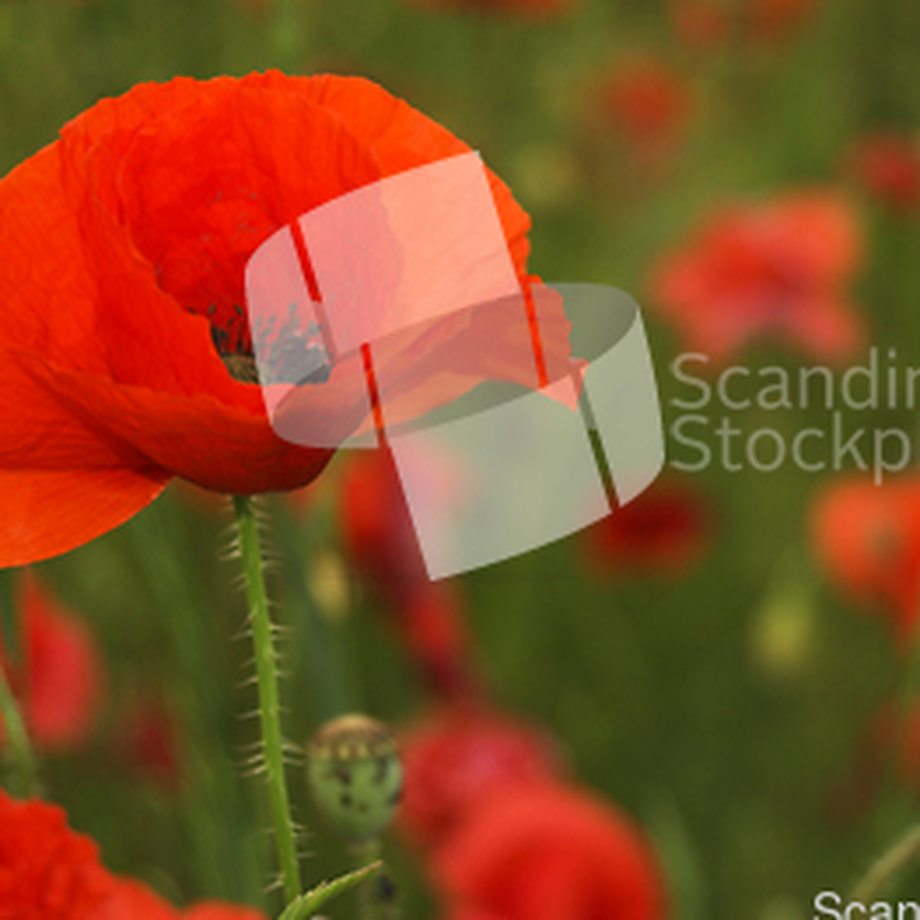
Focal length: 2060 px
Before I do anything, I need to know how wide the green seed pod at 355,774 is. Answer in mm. 12 mm
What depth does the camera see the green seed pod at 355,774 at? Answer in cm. 25.9 cm
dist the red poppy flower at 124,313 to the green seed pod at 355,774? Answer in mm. 69 mm
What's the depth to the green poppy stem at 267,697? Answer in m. 0.222 m
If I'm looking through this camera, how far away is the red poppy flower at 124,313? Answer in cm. 22.7 cm
